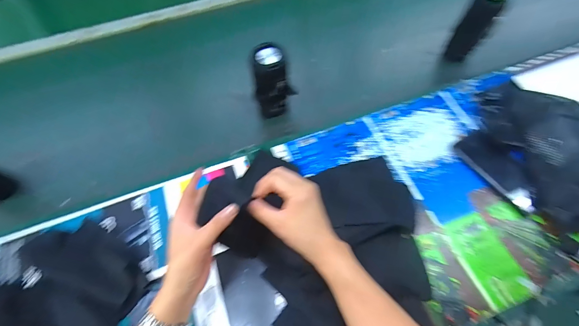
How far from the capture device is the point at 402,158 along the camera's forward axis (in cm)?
51.0

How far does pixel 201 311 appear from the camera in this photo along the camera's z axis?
1.302ft

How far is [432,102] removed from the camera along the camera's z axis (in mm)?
569

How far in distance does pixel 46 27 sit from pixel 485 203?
1407mm

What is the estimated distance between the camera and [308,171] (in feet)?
1.631

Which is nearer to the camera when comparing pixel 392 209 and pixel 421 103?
pixel 392 209

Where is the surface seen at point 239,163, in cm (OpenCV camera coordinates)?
(-9.1, 0.1, 51.4)

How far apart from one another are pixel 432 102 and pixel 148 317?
0.598 meters

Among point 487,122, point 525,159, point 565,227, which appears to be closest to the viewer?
point 565,227

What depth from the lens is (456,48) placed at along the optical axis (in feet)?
2.002

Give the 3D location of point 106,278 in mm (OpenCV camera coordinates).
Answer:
(-271, 171, 414)

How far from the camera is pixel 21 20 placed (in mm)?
916

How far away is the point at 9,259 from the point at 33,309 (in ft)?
0.396

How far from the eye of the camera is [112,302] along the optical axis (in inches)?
15.48

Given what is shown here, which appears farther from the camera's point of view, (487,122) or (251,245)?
(487,122)

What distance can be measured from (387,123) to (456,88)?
172 mm

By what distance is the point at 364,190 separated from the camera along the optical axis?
0.430 m

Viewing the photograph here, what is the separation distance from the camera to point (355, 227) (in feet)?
1.351

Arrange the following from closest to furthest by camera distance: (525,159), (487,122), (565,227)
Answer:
(565,227), (525,159), (487,122)

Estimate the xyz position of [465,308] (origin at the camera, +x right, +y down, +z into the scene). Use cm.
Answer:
(24.3, 20.1, 38.7)

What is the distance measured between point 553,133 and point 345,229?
15.49 inches

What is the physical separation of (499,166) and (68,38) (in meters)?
0.971

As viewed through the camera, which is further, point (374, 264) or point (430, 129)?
point (430, 129)
